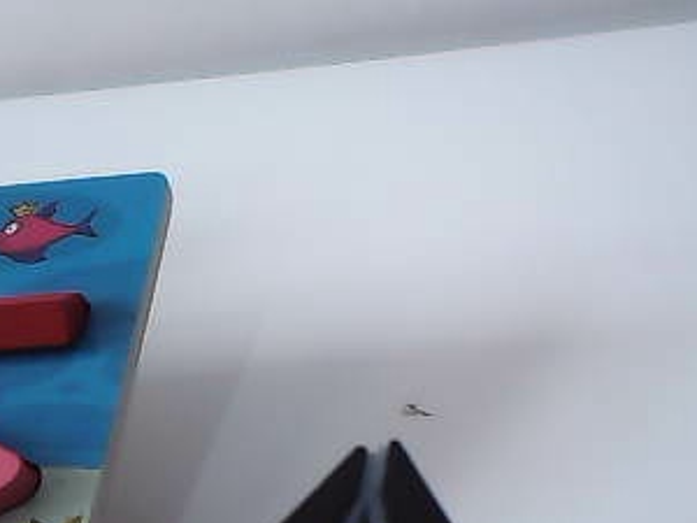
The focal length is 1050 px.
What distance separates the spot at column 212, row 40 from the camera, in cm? approximately 55.9 centimetres
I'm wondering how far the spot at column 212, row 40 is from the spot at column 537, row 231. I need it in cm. approximately 26.5 centimetres
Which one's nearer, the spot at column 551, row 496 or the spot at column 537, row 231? the spot at column 551, row 496
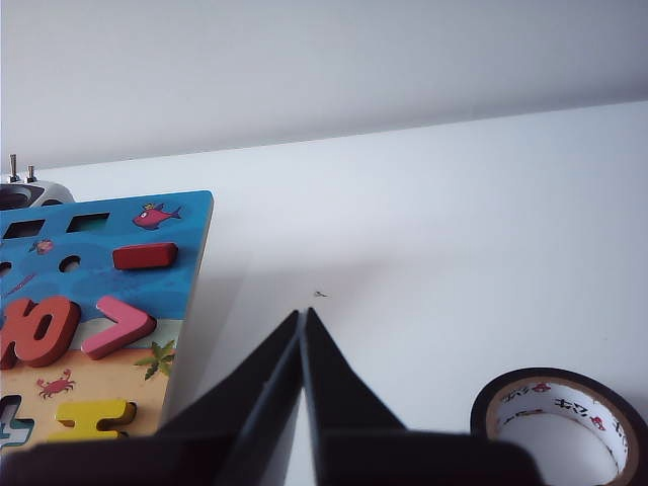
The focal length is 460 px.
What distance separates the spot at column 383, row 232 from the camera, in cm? approximately 33.6 centimetres
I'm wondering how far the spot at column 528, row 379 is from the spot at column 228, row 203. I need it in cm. approximately 30.2 centimetres
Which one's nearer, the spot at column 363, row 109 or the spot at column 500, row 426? the spot at column 500, row 426
